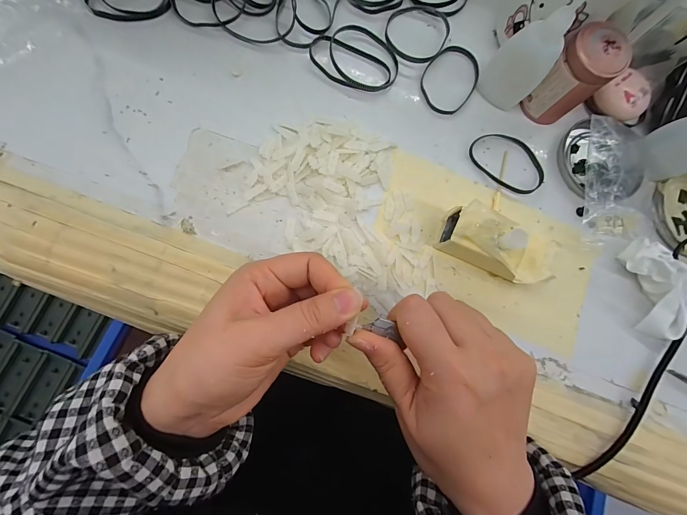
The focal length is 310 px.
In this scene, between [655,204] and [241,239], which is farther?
[655,204]

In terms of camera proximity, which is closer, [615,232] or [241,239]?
[241,239]

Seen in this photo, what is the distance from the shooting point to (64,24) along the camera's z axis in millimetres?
246

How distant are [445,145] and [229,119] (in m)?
0.19

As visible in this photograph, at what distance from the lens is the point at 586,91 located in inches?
10.01

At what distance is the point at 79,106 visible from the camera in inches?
9.74

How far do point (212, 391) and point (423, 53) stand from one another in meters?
0.31

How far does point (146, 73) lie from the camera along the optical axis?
0.845 feet

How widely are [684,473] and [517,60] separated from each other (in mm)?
362

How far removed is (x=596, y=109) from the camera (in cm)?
29.3

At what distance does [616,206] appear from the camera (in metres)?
0.27

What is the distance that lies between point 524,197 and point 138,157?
325mm

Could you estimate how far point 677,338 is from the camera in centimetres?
26.2

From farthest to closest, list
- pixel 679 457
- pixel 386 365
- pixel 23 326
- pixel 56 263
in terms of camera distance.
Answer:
pixel 23 326
pixel 679 457
pixel 56 263
pixel 386 365

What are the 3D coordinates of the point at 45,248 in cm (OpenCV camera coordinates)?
(-21.2, -0.7, 22.3)

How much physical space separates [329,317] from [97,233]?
0.19 meters

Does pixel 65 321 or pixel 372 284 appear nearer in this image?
pixel 372 284

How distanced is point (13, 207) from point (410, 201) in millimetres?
298

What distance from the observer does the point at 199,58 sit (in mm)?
264

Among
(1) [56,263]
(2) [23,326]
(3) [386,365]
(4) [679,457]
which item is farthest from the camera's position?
(2) [23,326]

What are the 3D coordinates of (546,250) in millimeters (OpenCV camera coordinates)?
(154, -5, 239)

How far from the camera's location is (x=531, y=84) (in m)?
0.26

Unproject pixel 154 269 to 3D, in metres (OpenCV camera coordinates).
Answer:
(-0.138, 0.008, 0.229)
